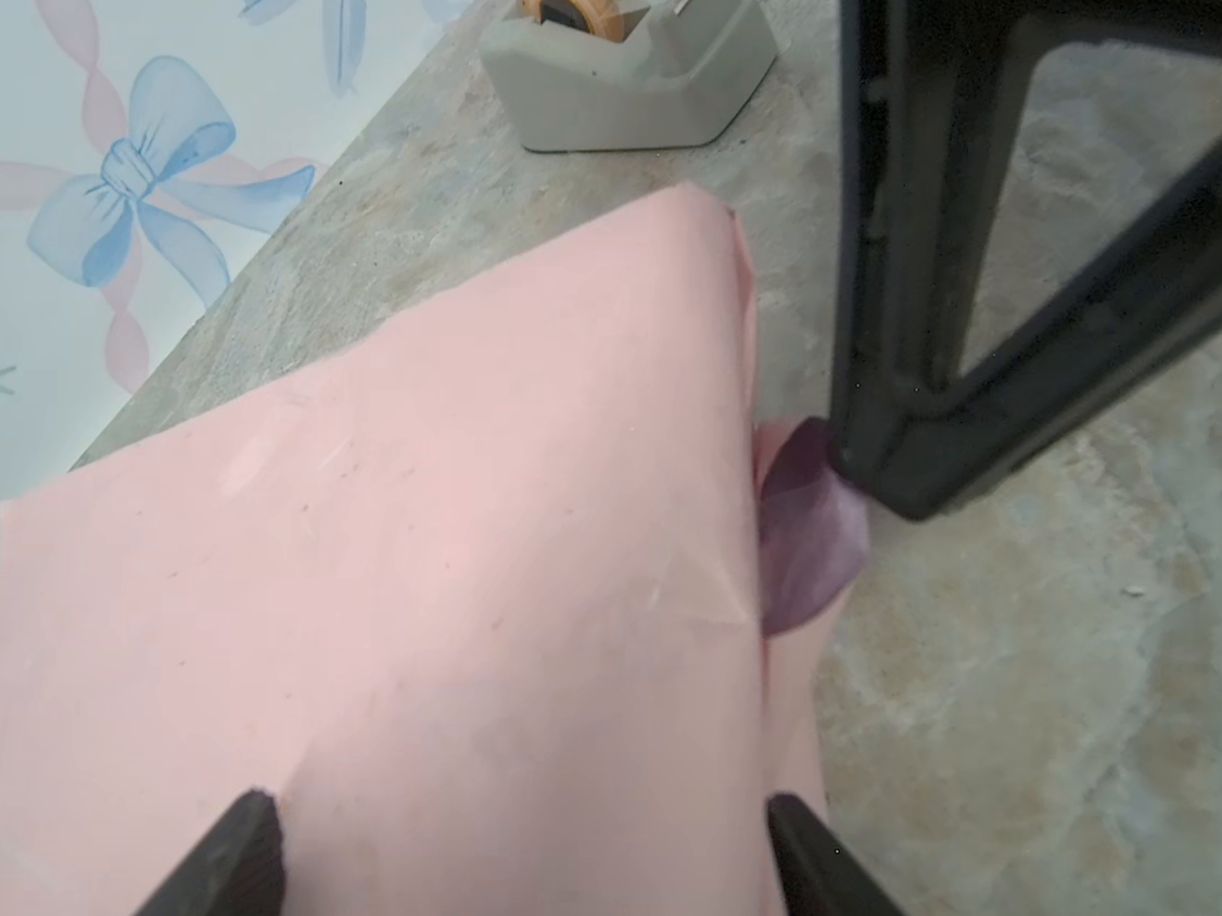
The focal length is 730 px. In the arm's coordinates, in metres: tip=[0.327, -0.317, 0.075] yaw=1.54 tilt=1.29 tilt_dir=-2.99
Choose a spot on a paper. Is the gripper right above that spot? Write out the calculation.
Paper: pixel (403, 597)
Spot straight below the gripper: (521, 834)
Error right in the image ≈ -0.011 m
Error up in the image ≈ 0.029 m
Image right, in the arm's axes = (cos(yaw), sin(yaw)) = (cos(1.54), sin(1.54)) = (0.031, 1.000)
Image up, in the arm's axes = (-sin(yaw), cos(yaw)) = (-1.000, 0.031)
Move = error right × image right + error up × image up = -0.011 × (0.031, 1.000) + 0.029 × (-1.000, 0.031) = (-0.029, -0.010) m
Target = tip + move = (0.327, -0.317) + (-0.029, -0.010) = (0.298, -0.327) m
Distance to move = √((-0.029)² + (-0.010)²) = 0.031 m
Lined up (within 0.02 m)? 0.031 ≥ 0.02, so no
